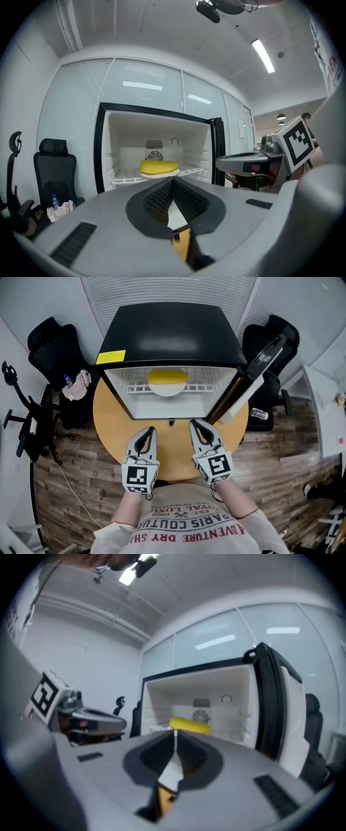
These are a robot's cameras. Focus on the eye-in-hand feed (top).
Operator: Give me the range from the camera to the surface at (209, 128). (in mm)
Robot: 322 mm.
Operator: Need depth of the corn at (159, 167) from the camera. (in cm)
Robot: 26.5 cm.
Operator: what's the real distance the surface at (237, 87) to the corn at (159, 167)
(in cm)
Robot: 346.0 cm.
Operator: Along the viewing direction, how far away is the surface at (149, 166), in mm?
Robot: 257 mm.
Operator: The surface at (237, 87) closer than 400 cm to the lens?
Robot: Yes.
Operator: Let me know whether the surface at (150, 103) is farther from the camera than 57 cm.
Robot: Yes.
